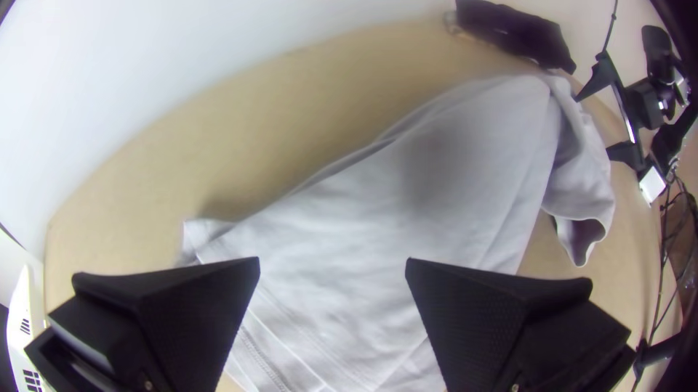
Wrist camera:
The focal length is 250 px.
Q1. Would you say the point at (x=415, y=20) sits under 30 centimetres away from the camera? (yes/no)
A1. No

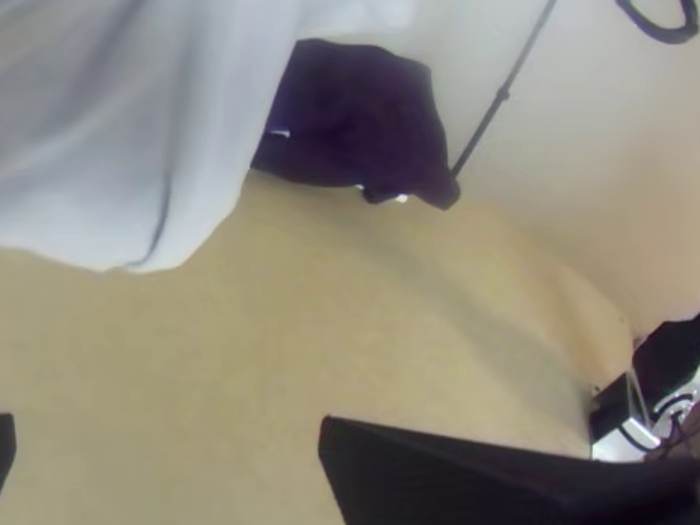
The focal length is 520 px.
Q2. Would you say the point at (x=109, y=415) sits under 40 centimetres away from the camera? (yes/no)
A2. Yes

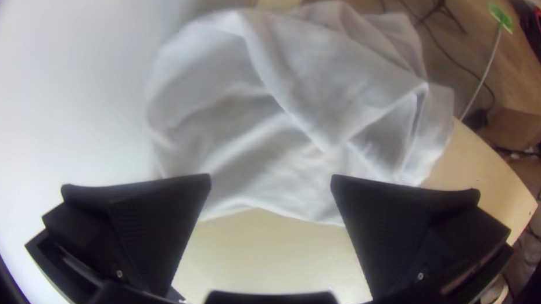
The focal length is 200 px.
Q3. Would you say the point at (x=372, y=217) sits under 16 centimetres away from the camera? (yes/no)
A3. Yes

